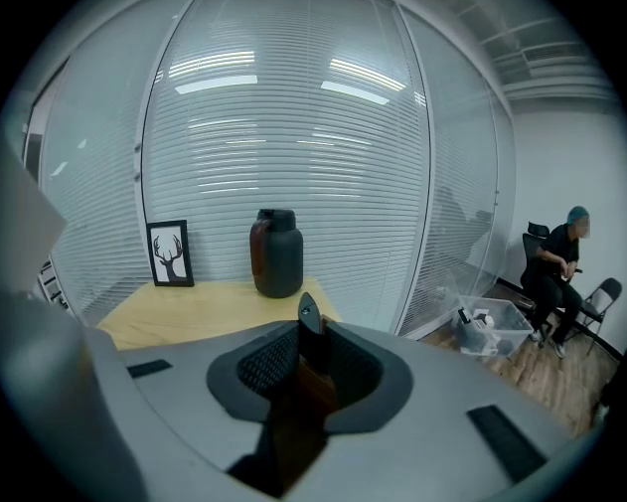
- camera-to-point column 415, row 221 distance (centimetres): 59.5
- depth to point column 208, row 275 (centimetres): 45.4
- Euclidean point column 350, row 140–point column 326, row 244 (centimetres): 36.8
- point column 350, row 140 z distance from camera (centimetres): 42.8
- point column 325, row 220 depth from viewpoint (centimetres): 49.6
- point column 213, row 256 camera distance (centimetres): 44.1
